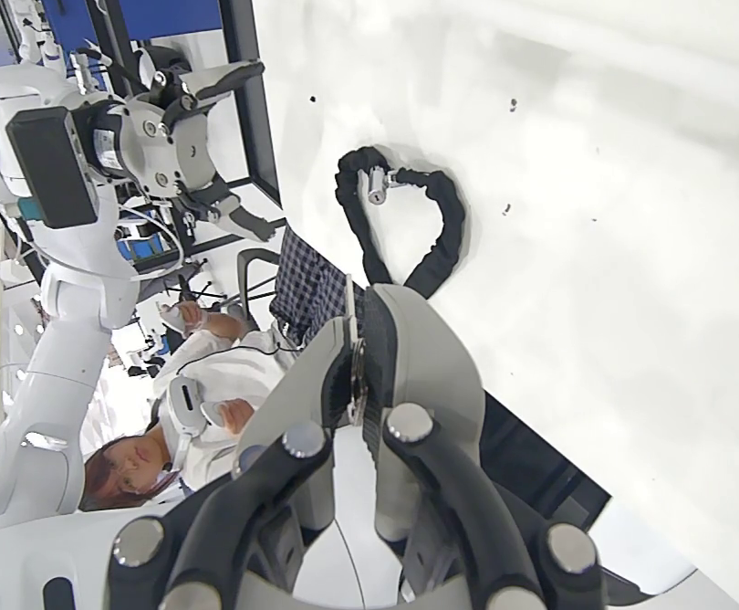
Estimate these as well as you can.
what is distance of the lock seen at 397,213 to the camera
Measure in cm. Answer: 50.7
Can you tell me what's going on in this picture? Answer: A robot gripper reaches over a white table with a black fabric-covered lock on it, while another robot arm and a seated person are visible to the left.
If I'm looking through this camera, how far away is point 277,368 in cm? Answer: 102.1
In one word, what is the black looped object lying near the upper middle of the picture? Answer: Lock
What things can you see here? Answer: I can see a black fabric-covered lock, a white table, a gripper, a white robot arm and a person in a white top.
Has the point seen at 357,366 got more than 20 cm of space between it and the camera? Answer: no
